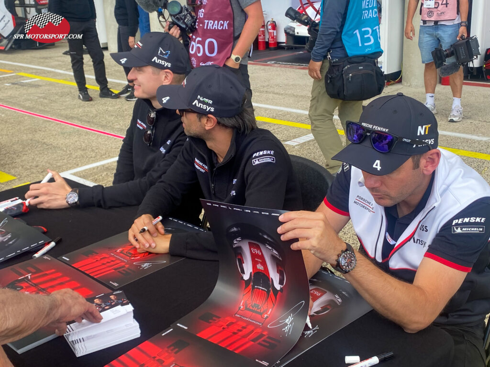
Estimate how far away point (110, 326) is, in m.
1.581
